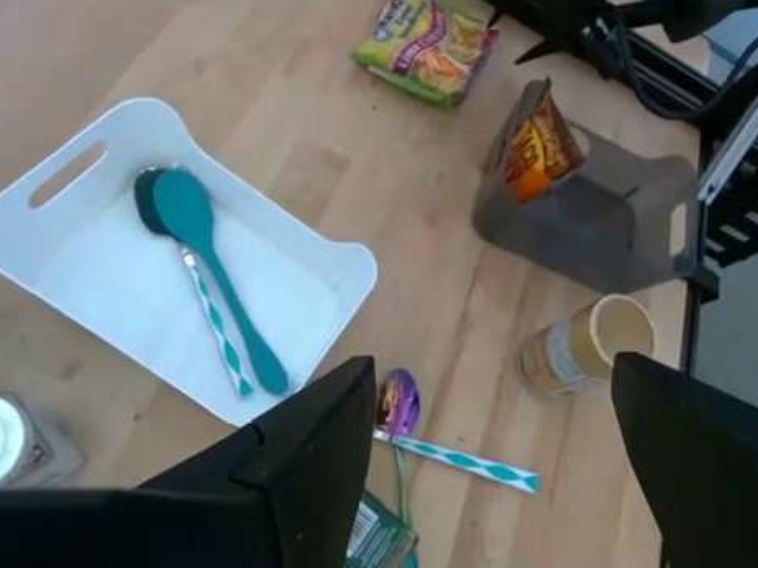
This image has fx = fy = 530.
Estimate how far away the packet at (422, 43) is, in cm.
50.2
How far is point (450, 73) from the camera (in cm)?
49.4
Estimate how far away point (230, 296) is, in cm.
37.9
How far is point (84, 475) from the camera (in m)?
0.321
